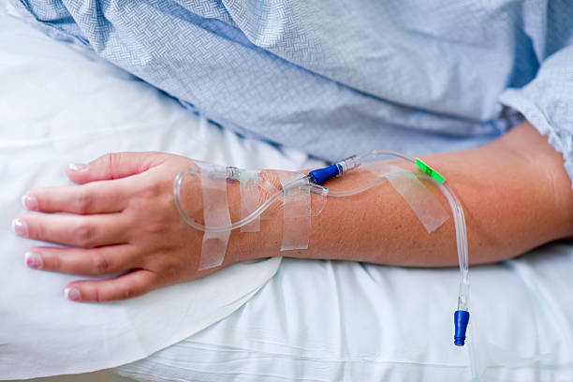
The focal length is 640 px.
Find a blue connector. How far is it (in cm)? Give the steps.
Position in the image: (333, 169)
Edge pixels: (309, 179), (359, 160)
Size in the image = sqrt((359 - 309)^2 + (179 - 160)^2) = 53 px
Real size ≈ 4.3 cm
Depth = focal length * real size / size in the image = 640 * 4.3 / 53 = 51.9 cm
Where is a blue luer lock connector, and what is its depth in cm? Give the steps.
Position in the image: (461, 327)
Edge pixels: (459, 345), (462, 311)
Size in the image = sqrt((462 - 459)^2 + (345 - 311)^2) = 34 px
Real size ≈ 2.6 cm
Depth = focal length * real size / size in the image = 640 * 2.6 / 34 = 48.9 cm
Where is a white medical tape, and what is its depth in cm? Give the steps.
Position in the image: (213, 214)
Edge pixels: (213, 267), (214, 165)
Size in the image = sqrt((214 - 213)^2 + (267 - 165)^2) = 102 px
Real size ≈ 7.6 cm
Depth = focal length * real size / size in the image = 640 * 7.6 / 102 = 47.7 cm
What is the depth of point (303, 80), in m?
0.551
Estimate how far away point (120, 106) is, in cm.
51.4
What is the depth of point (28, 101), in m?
0.482
